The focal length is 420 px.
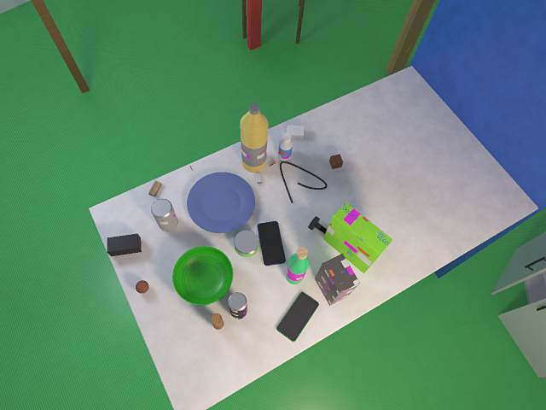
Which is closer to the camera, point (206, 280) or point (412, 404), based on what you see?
point (206, 280)

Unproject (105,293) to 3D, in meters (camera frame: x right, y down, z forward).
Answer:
(-0.876, 0.462, 2.194)

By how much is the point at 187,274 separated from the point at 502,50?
123.6cm

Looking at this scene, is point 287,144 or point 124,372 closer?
point 287,144

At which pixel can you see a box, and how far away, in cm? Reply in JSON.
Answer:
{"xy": [124, 244], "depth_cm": 132.5}

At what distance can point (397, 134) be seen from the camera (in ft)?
5.257

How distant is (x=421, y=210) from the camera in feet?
4.820

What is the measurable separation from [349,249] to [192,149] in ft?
5.082

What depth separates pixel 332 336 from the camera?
215.2cm

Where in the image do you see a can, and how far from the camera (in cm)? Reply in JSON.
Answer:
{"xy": [246, 243], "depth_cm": 135.2}

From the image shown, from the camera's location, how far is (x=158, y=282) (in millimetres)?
1321

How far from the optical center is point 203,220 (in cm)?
140.4

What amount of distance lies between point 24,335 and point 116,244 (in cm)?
118.8

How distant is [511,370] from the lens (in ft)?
6.961

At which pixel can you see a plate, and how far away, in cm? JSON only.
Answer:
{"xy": [221, 202], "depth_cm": 144.3}

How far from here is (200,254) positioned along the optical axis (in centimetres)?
133.9

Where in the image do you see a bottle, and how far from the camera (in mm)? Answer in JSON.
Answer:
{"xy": [297, 266], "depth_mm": 1195}

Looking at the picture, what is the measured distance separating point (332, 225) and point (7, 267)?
1873mm

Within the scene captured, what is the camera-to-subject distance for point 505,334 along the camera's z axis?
2197 millimetres

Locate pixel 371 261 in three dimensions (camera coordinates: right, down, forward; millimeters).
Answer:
(295, 170, 1259)
